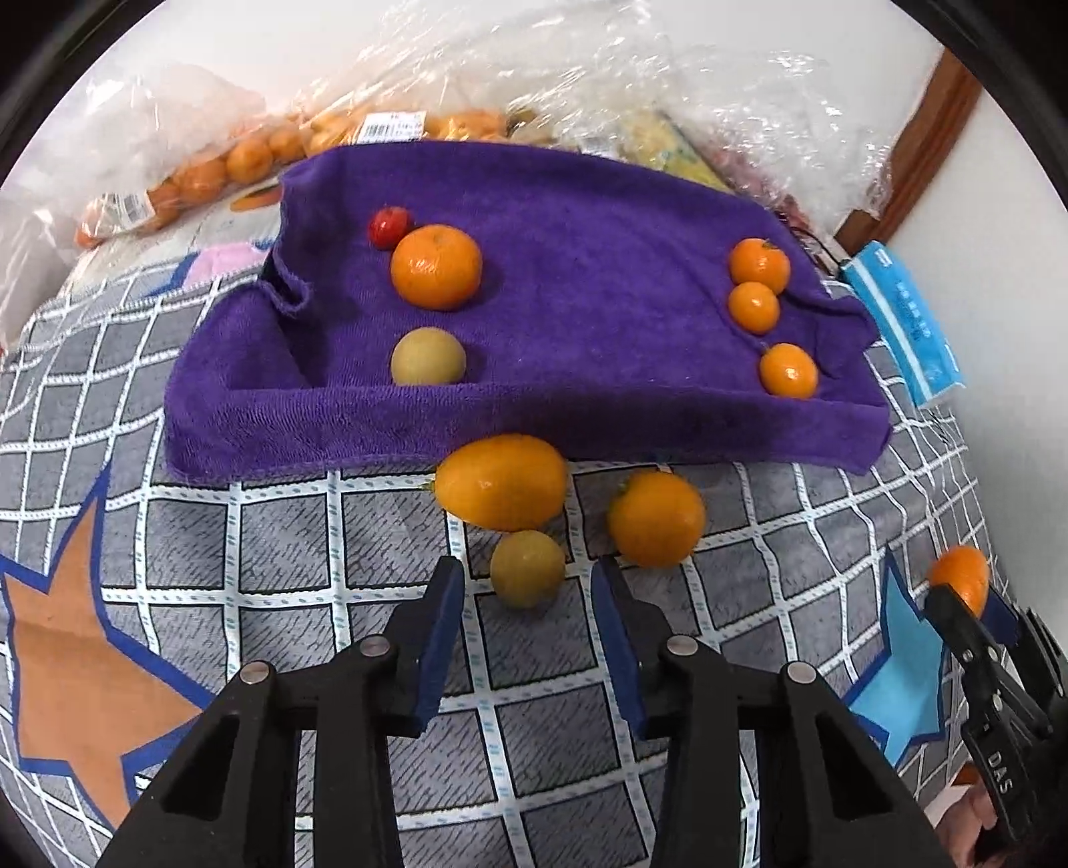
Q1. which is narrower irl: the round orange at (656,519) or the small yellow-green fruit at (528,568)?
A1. the small yellow-green fruit

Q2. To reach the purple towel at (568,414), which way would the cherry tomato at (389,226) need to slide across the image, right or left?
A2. right

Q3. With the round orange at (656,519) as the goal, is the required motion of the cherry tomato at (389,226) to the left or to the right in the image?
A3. right

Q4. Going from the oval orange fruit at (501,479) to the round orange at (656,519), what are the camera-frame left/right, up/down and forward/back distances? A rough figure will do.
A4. right by 50 mm, then down by 13 mm, then forward by 7 mm

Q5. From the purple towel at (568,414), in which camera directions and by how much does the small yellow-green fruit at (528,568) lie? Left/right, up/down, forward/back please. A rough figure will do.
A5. left by 13 mm, then down by 47 mm, then back by 11 mm

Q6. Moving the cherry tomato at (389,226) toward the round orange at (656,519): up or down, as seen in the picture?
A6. down

